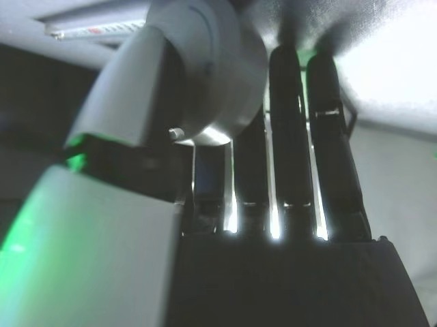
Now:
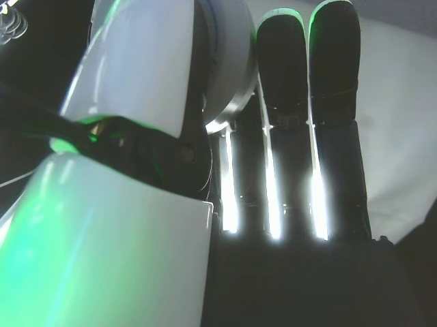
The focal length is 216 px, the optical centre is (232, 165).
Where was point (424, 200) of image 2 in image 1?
out of view
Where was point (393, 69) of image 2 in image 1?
[419, 172]
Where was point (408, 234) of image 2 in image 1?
out of view
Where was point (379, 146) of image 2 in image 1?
[418, 235]
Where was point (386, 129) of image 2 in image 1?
[421, 220]
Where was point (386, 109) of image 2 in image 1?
[418, 204]
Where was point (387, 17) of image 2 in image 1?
[406, 133]
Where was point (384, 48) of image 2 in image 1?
[408, 156]
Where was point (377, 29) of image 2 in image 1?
[399, 142]
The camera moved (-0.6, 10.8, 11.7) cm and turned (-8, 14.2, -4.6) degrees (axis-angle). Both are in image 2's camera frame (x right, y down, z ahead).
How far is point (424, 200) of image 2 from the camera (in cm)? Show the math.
Same point in image 1: out of view, so can't triangulate
Depth ≈ 28.9 cm
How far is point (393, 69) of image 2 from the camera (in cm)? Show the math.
Same point in image 1: (419, 172)
Lens distortion: too large to triangulate
Depth ≈ 27.1 cm
